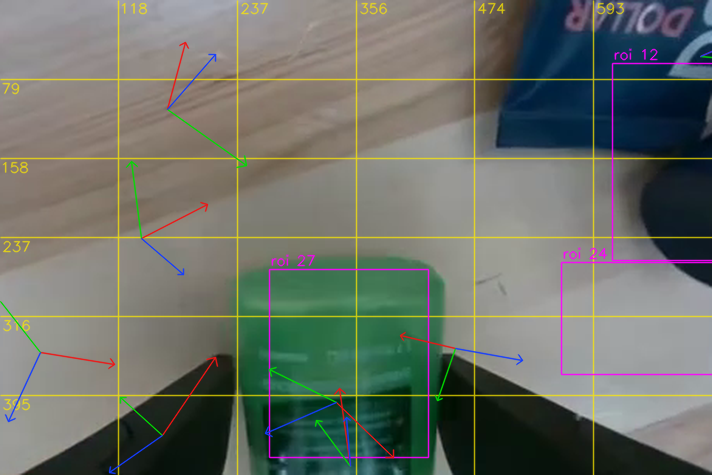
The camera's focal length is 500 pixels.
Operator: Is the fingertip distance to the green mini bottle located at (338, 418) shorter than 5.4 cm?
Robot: Yes
